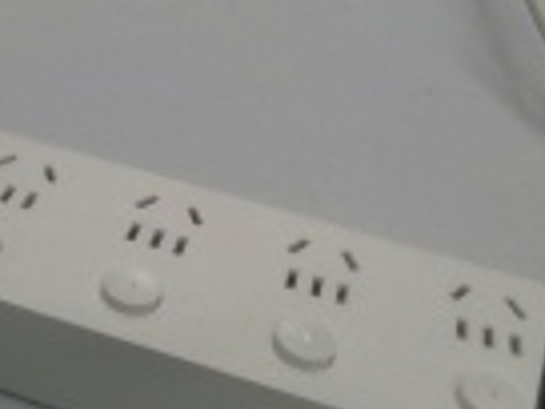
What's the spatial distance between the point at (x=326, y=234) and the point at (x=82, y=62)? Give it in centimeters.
15.7
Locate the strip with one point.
(x=218, y=306)
